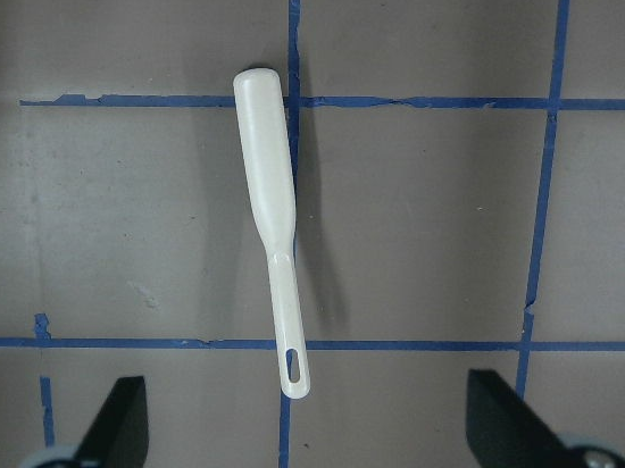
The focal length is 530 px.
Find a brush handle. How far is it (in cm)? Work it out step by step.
Location: (257, 88)
Opposite edges: (254, 69), (301, 396)
Span in pixels = √((301 − 254)² + (396 − 69)²) = 330 px
Actual span ≈ 28.3 cm
Depth = focal length × actual span ÷ span in pixels = 530 × 28.3 ÷ 330 = 45.5 cm
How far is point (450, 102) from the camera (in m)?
0.480
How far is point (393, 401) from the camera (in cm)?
53.9
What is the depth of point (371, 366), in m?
0.532
